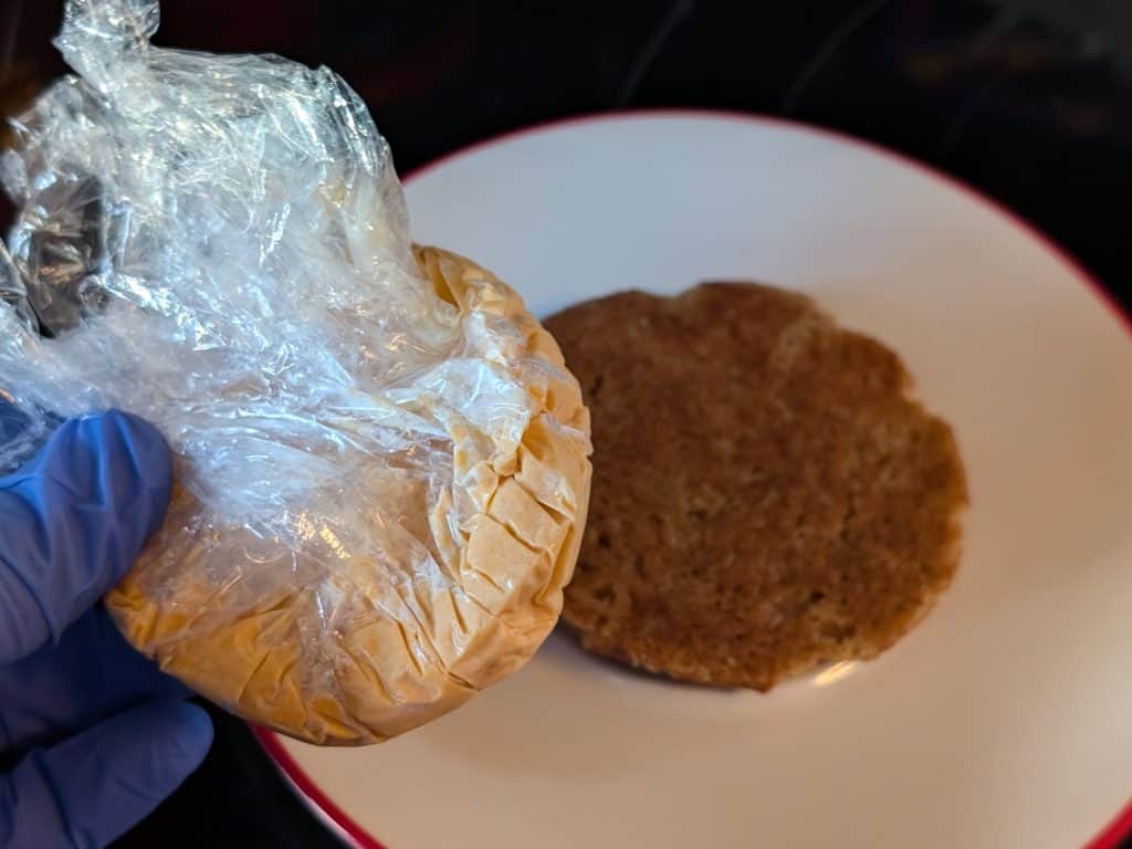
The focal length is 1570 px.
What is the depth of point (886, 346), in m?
0.370
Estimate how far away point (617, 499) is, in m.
0.343
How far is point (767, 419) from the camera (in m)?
0.354
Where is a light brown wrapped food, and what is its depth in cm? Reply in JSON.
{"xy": [402, 598], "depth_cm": 26.1}
